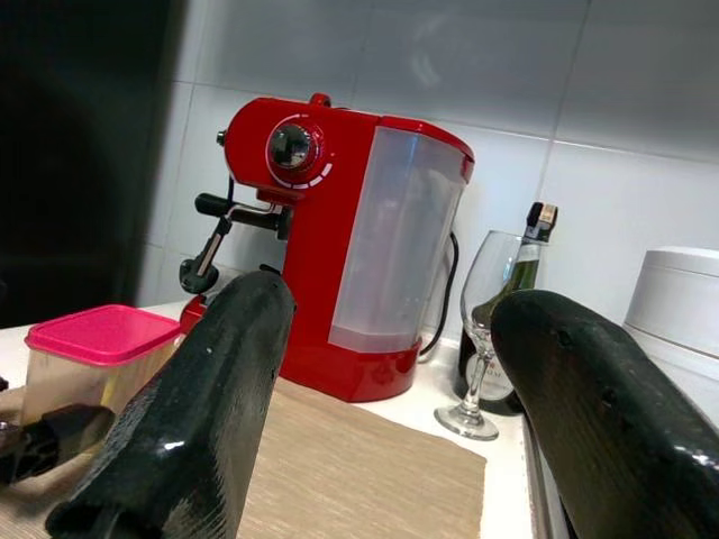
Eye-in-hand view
What distance is the dark bottle located at (538, 225) from the camera at? Measure in cm.
Around 50.2 cm
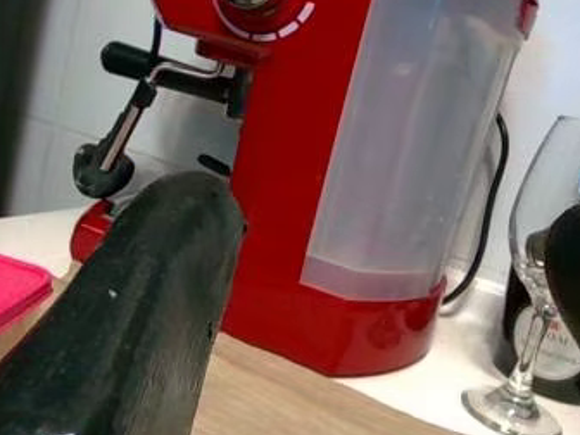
What distance is pixel (25, 173) from the camera at? Measure in cm.
Around 81.6 cm
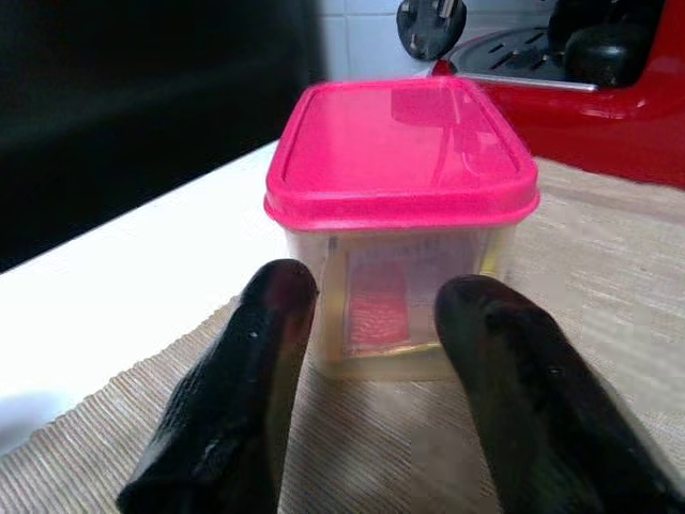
What distance is pixel (20, 290) from the camera at? Measure in cm.
Around 19.4 cm
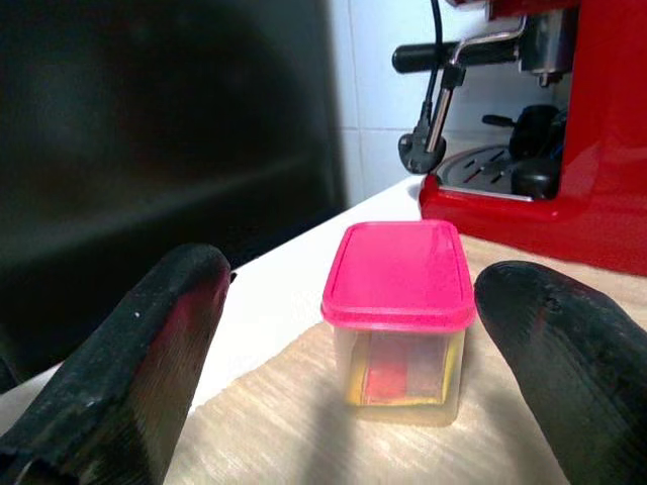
What distance is pixel (461, 177) from the camera at? Measure in cm.
Around 38.5 cm
